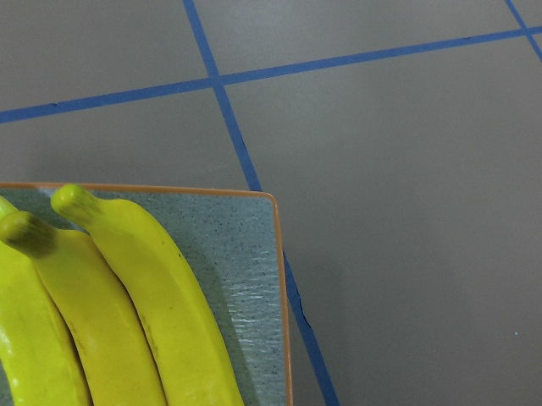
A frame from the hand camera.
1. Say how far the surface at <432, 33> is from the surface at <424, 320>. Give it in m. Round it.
0.32 metres
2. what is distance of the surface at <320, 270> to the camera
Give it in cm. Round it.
33 centimetres
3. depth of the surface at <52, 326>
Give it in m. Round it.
0.20 metres
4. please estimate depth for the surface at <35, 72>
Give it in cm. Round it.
32 centimetres
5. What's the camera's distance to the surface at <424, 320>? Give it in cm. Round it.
33 centimetres
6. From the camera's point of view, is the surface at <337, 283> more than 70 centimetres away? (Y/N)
N
